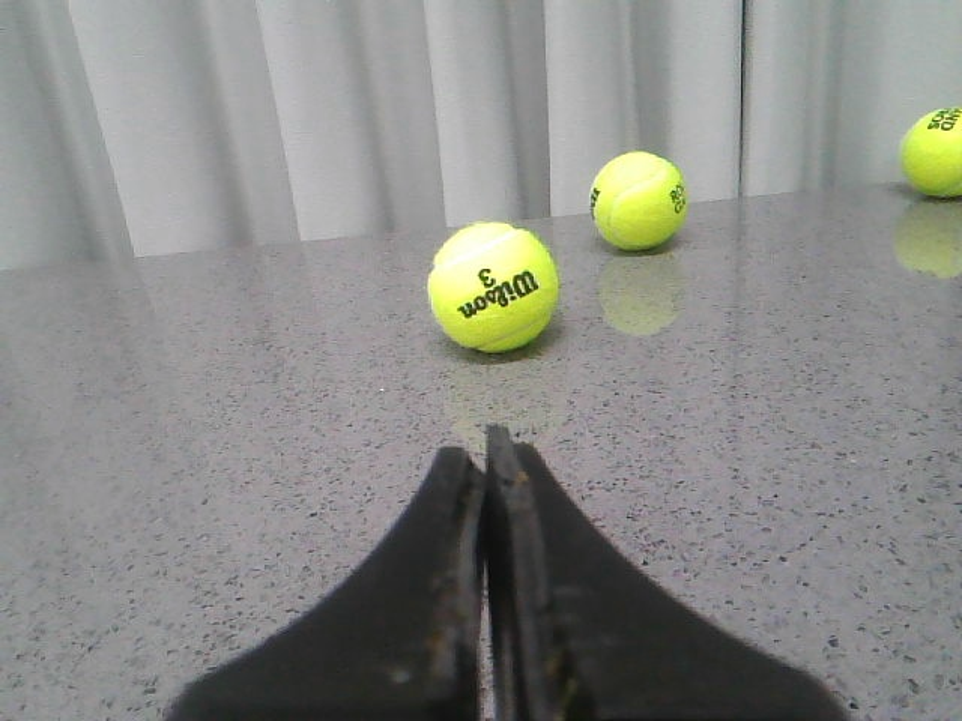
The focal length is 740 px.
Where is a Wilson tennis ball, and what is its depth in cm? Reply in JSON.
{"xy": [934, 141], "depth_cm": 54.5}
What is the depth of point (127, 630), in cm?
23.8
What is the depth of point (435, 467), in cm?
11.4
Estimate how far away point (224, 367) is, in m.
0.436
